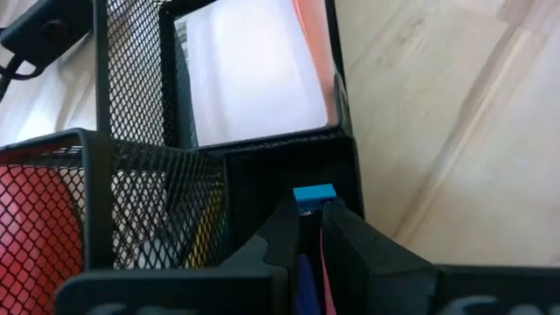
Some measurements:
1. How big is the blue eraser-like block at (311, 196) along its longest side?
15 millimetres
